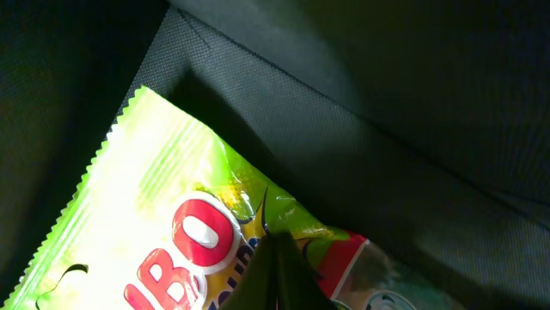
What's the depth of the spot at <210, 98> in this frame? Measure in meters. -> 0.093 m
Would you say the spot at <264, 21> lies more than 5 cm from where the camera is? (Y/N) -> Y
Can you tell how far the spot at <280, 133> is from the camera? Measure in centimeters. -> 9.5 cm
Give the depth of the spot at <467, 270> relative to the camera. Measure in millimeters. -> 100 mm
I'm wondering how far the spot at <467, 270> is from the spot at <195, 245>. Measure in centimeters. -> 9.7 cm
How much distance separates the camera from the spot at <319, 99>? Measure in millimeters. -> 93 mm
